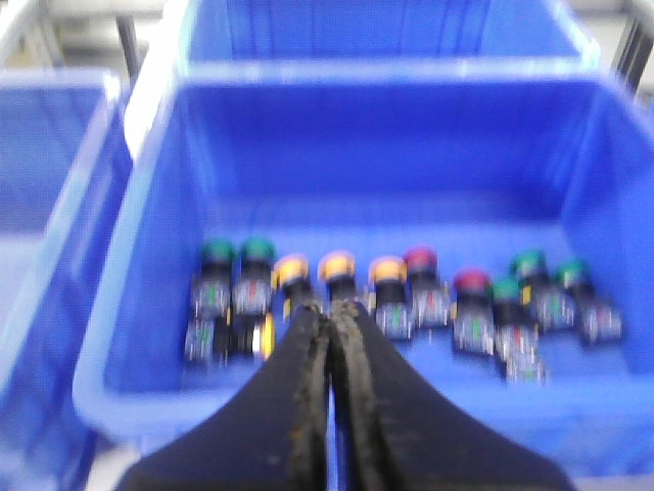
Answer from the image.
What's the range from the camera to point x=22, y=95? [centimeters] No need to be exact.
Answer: Estimated at 47 cm.
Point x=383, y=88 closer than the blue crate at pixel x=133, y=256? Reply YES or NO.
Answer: NO
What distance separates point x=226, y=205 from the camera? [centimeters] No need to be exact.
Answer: Its depth is about 57 cm.
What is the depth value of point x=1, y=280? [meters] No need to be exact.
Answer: That's 0.50 m.
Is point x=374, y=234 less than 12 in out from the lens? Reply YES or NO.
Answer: NO
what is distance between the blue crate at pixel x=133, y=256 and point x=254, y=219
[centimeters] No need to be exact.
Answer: Looks like 24 cm.
